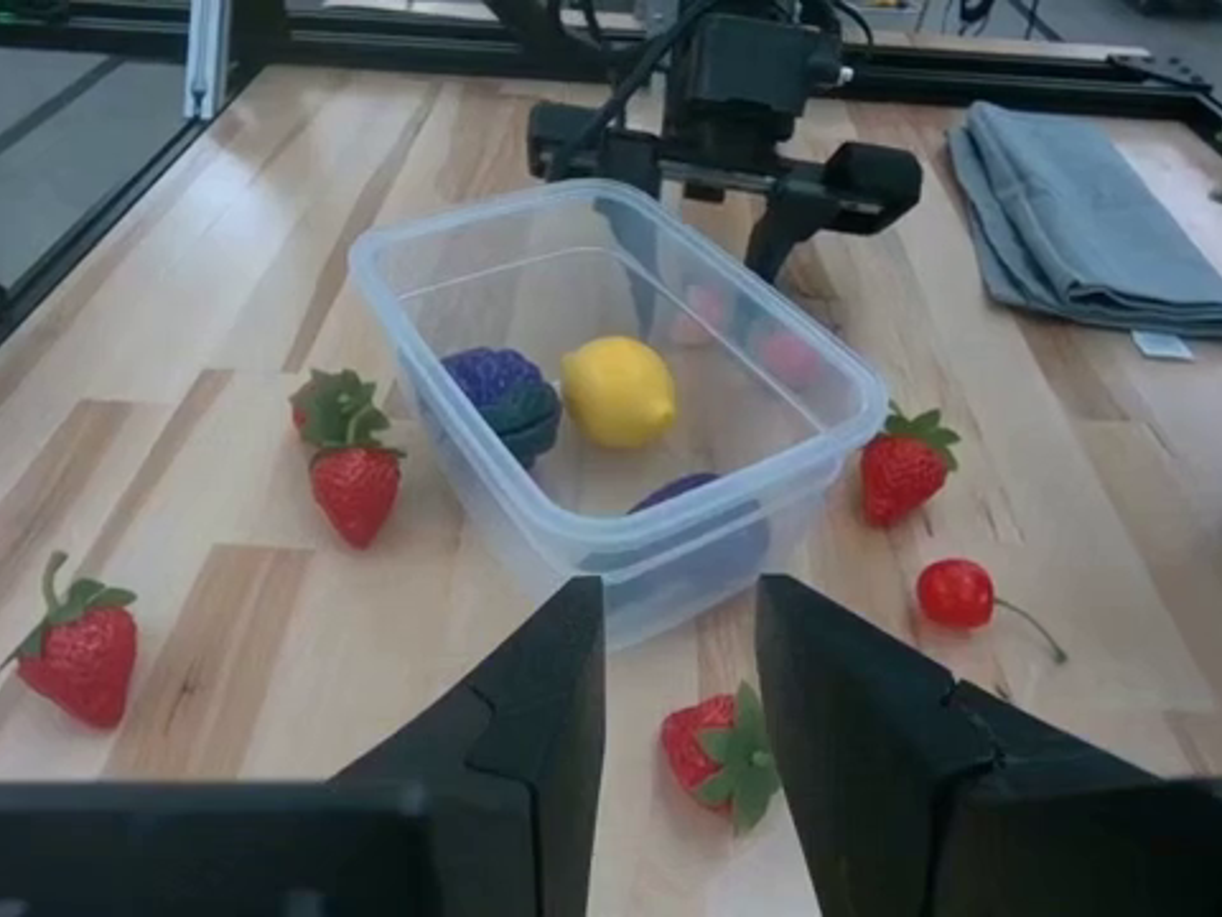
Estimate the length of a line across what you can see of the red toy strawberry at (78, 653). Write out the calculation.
Real size ≈ 3.6 cm
Edge pixels: (56, 704), (109, 586)
Size in pixels = √((109 - 56)² + (704 - 586)²) = 129 px
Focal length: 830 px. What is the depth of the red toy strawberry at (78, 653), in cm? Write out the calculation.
Depth = focal length · real size / size in pixels = 830 · 3.6 / 129 = 23.2 cm
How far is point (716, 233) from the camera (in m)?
0.48
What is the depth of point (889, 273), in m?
0.46
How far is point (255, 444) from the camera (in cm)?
33.7
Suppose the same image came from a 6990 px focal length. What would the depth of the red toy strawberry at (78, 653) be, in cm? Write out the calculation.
Depth = focal length · real size / size in pixels = 6990 · 3.6 / 129 = 195.1 cm
